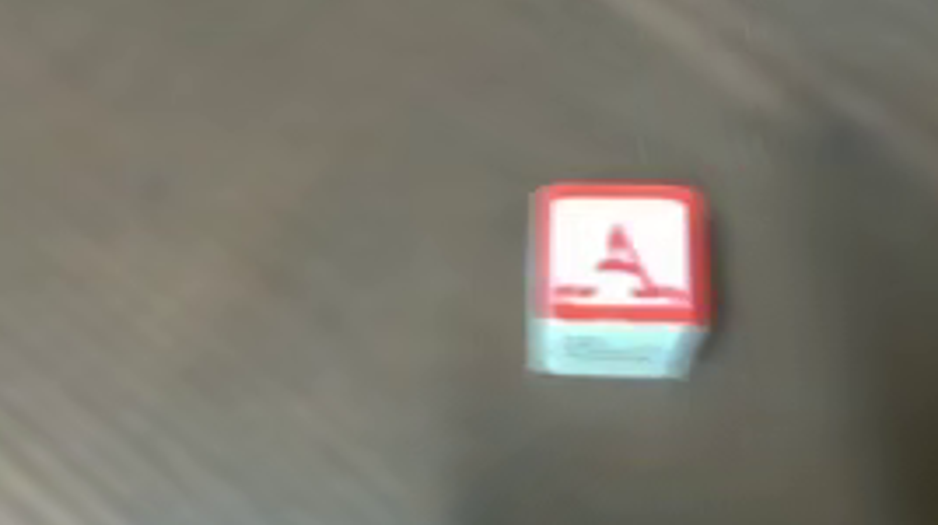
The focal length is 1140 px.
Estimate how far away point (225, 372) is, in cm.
25.2
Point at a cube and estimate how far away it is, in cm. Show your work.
Position in the image: (624, 264)
Edges: (621, 183), (621, 376)
Span in pixels = 376 - 183 = 193 px
Real span ≈ 4.0 cm
Depth = focal length * real span / span in pixels = 1140 * 4.0 / 193 = 23.6 cm
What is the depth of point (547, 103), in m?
0.272
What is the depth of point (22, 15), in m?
0.290
